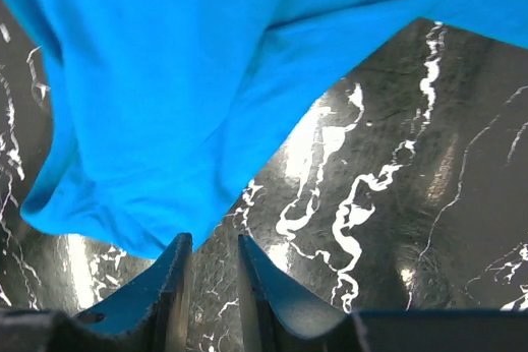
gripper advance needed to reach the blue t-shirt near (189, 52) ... 9 cm
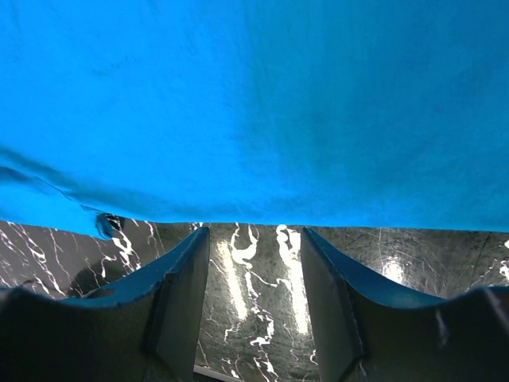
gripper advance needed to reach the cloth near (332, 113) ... 5 cm
